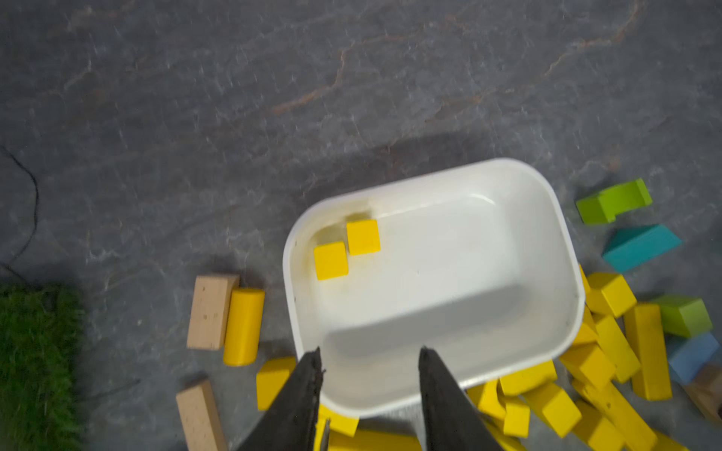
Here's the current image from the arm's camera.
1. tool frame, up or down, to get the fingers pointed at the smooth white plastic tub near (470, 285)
down
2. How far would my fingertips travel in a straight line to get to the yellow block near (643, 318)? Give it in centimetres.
~35.0 cm
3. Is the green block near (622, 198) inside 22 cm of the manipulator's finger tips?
no
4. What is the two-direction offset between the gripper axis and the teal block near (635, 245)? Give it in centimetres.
29.2 cm to the right, 5.5 cm down
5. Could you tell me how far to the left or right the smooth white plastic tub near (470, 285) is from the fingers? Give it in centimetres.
11.6 cm to the right
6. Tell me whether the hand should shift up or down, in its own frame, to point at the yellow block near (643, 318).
down
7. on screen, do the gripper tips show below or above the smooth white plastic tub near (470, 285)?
below
